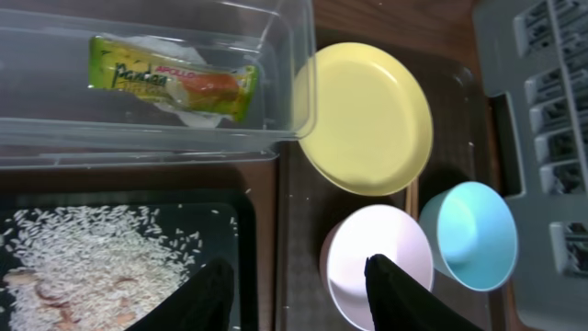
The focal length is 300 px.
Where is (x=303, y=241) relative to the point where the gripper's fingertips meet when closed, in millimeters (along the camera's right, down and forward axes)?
(8, 45, 218)

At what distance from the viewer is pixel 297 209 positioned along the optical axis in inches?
12.48

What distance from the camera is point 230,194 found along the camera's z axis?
27.9 centimetres

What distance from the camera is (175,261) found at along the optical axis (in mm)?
270

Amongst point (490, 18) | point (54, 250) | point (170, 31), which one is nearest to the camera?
point (54, 250)

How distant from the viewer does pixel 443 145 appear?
0.40m

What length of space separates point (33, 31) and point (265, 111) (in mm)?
220

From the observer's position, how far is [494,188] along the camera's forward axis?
0.41 metres

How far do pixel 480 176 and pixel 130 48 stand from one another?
1.443 feet

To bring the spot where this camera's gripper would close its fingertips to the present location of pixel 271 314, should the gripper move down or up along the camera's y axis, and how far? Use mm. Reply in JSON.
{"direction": "down", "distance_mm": 111}

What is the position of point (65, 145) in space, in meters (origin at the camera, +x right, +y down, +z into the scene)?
(-0.199, -0.018, 0.255)

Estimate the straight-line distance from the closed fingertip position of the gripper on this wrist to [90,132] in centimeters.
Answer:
17.4

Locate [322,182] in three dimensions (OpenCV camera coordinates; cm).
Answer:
(2.9, 1.8, 33.3)

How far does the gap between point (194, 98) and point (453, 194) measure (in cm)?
30.6

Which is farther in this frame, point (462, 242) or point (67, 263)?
point (462, 242)

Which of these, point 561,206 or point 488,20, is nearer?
point 561,206

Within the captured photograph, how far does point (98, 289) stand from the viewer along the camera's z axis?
24.4cm

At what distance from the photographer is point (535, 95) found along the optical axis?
1.263ft

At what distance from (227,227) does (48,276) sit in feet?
0.48

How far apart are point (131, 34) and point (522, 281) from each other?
0.55 metres

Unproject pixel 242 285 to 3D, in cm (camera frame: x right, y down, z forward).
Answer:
(-5.2, 11.4, 28.4)

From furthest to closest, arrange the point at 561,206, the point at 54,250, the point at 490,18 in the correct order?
1. the point at 490,18
2. the point at 561,206
3. the point at 54,250

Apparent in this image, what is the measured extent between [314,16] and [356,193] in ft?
0.74

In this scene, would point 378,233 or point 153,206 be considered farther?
point 378,233

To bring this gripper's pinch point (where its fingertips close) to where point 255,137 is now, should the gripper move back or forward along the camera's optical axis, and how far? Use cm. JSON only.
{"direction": "forward", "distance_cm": 14.3}

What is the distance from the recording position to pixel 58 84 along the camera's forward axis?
264 mm

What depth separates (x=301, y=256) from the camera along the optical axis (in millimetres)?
310
